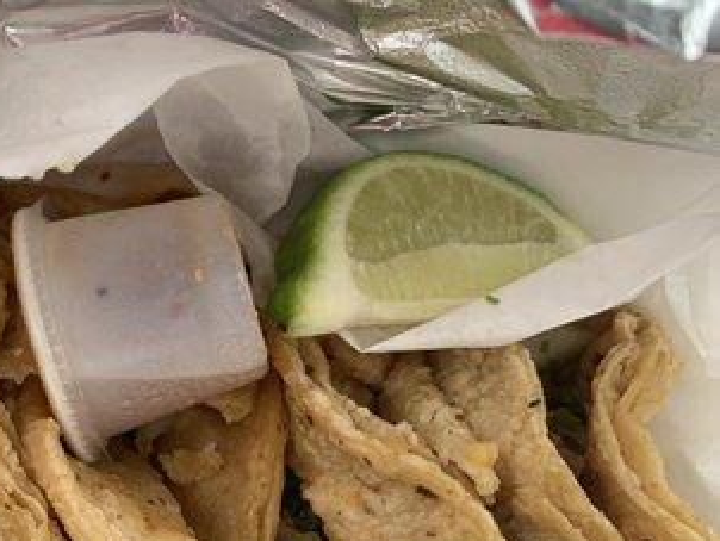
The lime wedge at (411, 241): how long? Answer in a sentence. The actual length of the lime wedge at (411, 241) is close to 5.7 cm.
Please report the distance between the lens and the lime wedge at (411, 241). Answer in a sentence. The distance between the lens and the lime wedge at (411, 241) is 53.3 cm.
